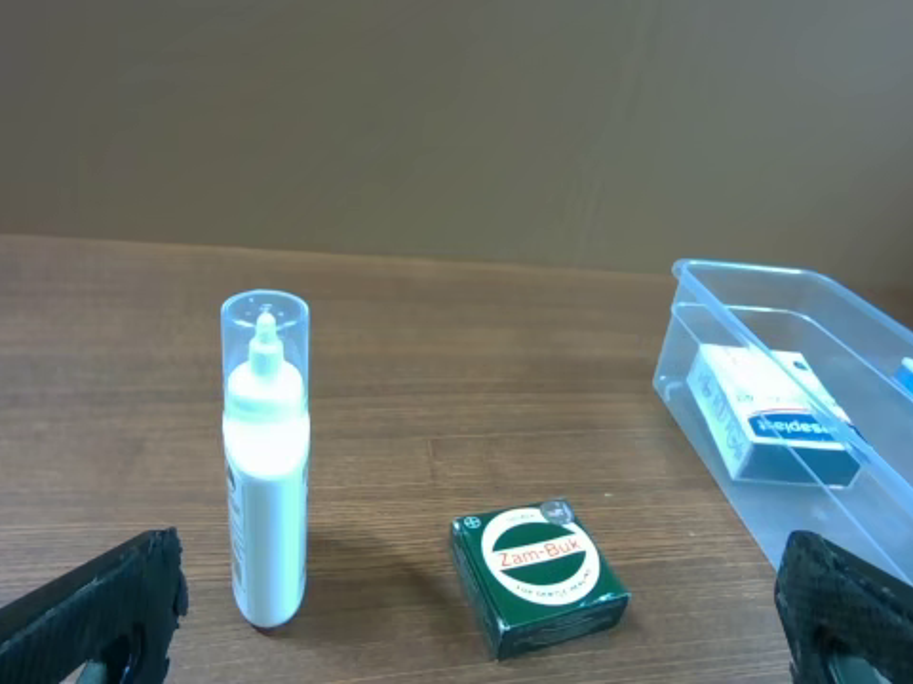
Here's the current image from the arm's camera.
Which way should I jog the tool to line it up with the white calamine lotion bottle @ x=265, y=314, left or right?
left
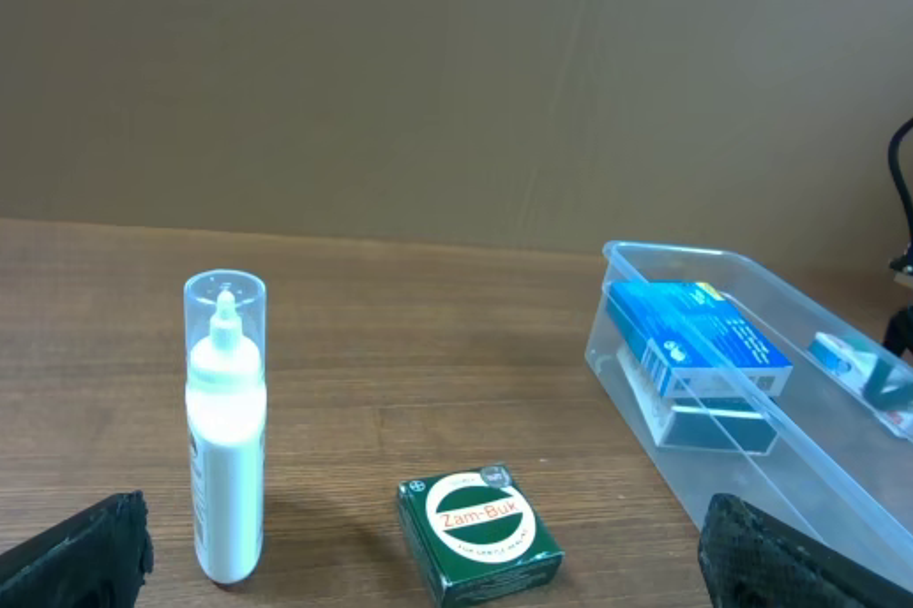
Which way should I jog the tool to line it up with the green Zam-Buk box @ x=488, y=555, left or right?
right
